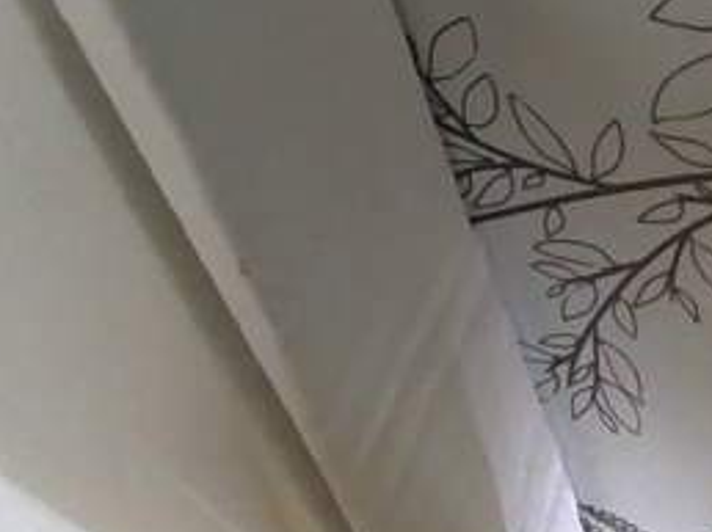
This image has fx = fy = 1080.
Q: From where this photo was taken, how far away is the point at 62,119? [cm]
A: Roughly 6.4 cm
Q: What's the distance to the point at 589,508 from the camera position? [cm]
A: Roughly 11.2 cm
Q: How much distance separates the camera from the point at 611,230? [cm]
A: Roughly 8.7 cm
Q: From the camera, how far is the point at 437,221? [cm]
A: Roughly 8.8 cm
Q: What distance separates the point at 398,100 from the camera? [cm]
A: Roughly 8.2 cm
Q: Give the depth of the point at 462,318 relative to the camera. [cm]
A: Roughly 9.2 cm
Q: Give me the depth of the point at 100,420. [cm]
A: Roughly 8.9 cm
